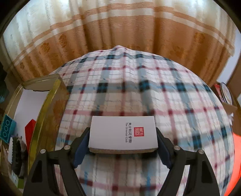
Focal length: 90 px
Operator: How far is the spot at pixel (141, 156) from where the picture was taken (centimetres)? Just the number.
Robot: 10.2
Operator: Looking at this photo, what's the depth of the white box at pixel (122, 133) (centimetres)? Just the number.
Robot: 9.6
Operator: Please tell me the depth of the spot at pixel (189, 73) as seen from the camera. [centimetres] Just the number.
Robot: 17.4
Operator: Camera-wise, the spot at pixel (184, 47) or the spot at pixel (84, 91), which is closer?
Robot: spot at pixel (84, 91)
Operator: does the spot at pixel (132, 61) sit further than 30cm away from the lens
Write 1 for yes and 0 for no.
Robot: 0
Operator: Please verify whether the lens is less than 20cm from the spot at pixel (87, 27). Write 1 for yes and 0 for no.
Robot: 0
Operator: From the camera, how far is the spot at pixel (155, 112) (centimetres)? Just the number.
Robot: 13.5
